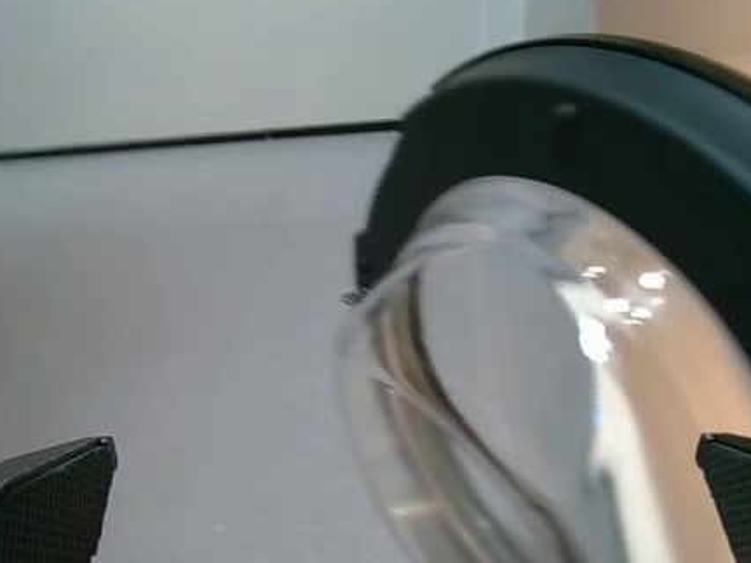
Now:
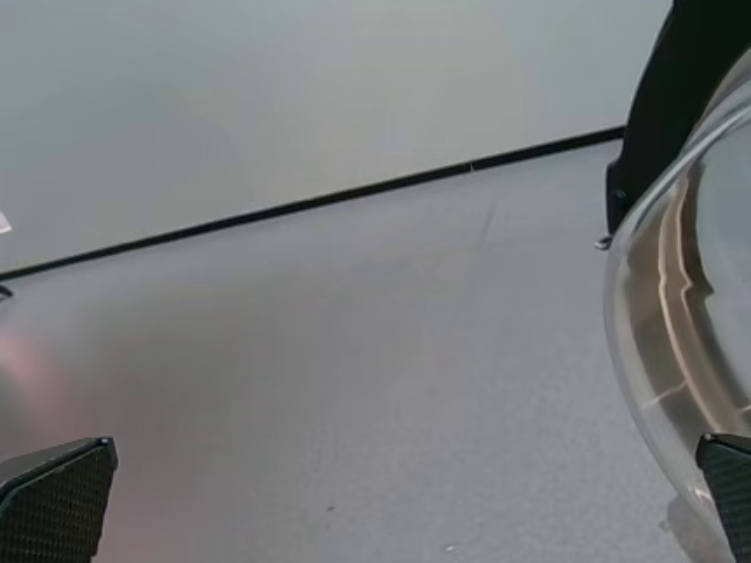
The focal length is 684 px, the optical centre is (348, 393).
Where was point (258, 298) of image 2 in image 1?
[37, 250]
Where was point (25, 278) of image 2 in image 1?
out of view
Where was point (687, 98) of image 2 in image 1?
[410, 209]
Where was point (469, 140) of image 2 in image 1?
[269, 109]
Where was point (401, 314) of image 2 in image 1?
[188, 286]
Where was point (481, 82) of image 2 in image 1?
[283, 54]
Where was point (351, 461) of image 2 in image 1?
[128, 437]
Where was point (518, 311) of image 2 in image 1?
[300, 295]
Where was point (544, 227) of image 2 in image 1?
[332, 212]
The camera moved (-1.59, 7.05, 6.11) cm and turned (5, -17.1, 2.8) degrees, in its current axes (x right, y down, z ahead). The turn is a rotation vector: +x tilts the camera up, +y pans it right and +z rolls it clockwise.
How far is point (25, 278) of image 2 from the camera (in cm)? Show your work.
Match in image 1: out of view, so can't triangulate
Depth by eye ≈ 259.4 cm
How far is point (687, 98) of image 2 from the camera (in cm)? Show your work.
Match in image 1: (410, 209)
Lens distortion: small
With the camera's turn undone = (410, 209) rotated by (-5, 17.1, -2.8) degrees = (616, 253)
Shift in y = 253 - 98 = 155 px
Pixels from centre = 253 - 393 = -140 px
Depth = (focal length × move down - pixels from centre × move ahead) / shift = (684 × 7.05 - (-140) × 6.11) / 155 = (4822.2 - (-855.4)) / 155 = 5677.6 / 155 = 36.6 cm
